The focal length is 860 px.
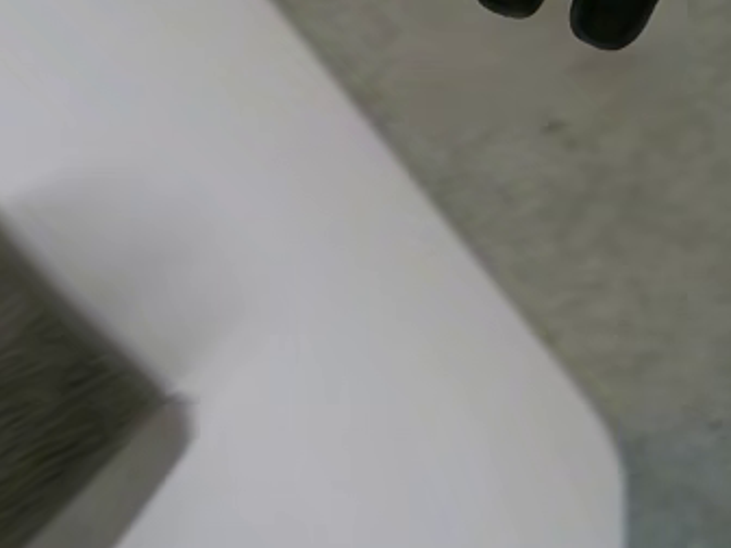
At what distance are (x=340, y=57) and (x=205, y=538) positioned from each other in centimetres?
43.4

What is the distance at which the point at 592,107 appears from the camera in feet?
2.022

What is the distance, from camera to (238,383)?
35.8cm

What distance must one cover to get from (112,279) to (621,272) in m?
0.432

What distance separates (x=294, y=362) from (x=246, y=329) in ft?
0.096

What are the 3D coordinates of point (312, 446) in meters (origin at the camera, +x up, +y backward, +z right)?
(-0.074, -0.375, -0.024)

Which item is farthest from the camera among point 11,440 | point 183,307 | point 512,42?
point 512,42

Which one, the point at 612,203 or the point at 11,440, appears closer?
the point at 11,440

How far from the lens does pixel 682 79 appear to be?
594 mm

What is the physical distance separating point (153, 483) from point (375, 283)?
24.3cm

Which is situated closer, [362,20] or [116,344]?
[116,344]

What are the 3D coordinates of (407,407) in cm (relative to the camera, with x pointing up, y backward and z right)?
(-7.0, -46.2, 2.1)

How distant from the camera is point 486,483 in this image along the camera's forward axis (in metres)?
0.488

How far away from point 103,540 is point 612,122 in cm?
47.3

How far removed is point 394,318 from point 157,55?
20.2cm

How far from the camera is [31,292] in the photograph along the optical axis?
0.970ft

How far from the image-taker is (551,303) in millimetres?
679

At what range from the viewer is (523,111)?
629 millimetres

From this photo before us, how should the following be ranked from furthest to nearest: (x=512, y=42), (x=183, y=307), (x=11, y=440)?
(x=512, y=42), (x=183, y=307), (x=11, y=440)

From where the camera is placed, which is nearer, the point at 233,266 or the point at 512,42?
the point at 233,266

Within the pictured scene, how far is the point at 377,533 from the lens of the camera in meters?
0.382

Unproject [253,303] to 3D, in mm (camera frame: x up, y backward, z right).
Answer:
(-14, -400, -53)

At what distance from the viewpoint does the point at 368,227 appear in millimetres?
551
